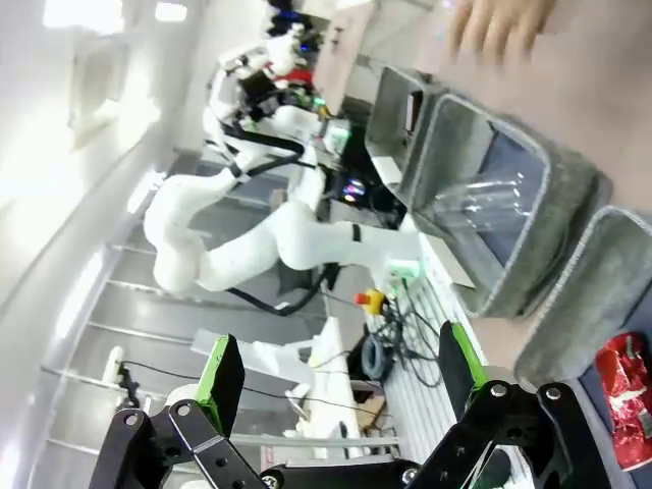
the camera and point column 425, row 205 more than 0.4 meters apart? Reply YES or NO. YES
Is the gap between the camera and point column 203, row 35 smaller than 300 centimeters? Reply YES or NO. NO
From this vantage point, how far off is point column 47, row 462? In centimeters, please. Roughly 200.8 centimeters.
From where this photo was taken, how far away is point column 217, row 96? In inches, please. Its depth is about 26.3 inches.
